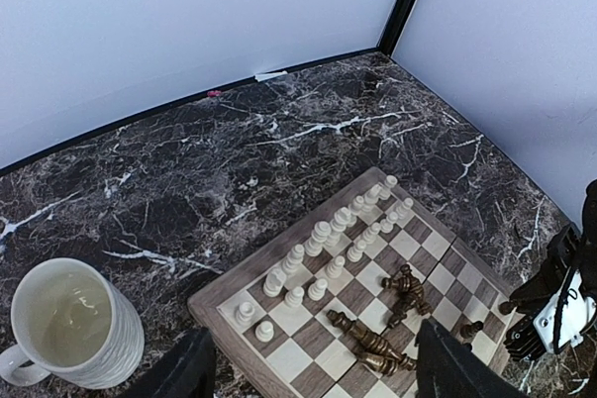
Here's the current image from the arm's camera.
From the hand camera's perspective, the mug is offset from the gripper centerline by 5.8 in down.
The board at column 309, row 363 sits 8.2 in from the gripper's fingertips.
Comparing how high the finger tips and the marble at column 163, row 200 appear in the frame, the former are lower.
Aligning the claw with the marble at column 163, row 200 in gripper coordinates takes 6.6 in to the left and 3.8 in down.
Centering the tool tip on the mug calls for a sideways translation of 8.4 in to the left.
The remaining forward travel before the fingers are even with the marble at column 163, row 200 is 9.9 in.
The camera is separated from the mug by 9.3 in.
